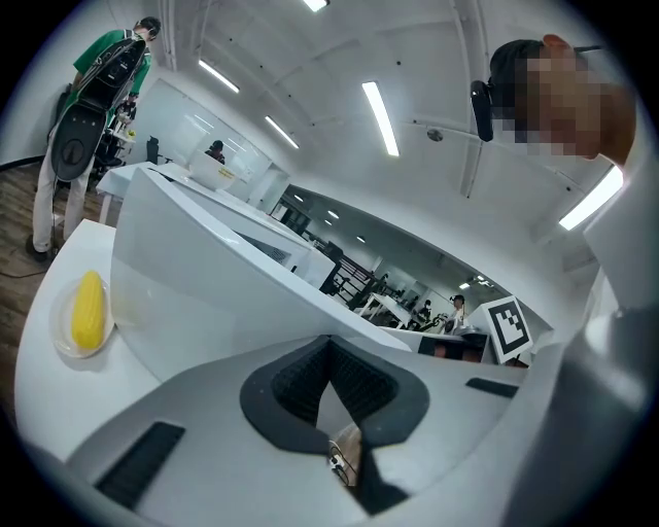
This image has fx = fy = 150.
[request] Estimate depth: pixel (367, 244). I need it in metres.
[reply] 4.78 metres.
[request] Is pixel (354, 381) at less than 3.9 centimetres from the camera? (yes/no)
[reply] No.
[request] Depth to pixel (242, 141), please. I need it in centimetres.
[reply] 361 centimetres.
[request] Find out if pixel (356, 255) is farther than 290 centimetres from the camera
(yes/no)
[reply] Yes.
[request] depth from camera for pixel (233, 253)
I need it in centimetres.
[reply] 10 centimetres.
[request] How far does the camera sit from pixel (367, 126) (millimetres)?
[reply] 2720 millimetres.
